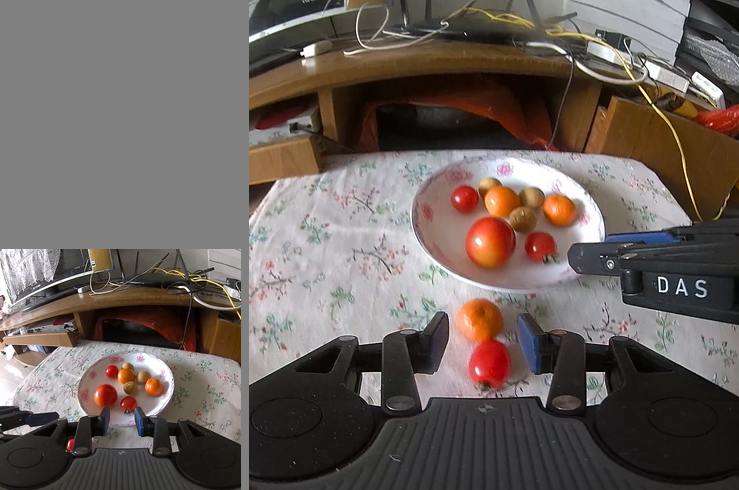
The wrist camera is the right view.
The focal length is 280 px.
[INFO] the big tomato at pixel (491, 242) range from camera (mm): 226
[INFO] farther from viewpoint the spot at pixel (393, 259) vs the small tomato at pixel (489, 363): spot at pixel (393, 259)
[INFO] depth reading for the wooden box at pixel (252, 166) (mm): 284
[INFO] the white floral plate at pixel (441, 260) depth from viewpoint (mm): 222
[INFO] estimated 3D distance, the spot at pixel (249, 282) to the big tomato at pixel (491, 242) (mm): 242
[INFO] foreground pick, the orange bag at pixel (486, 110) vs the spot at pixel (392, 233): spot at pixel (392, 233)
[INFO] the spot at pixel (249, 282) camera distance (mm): 199
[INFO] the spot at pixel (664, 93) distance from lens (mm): 365
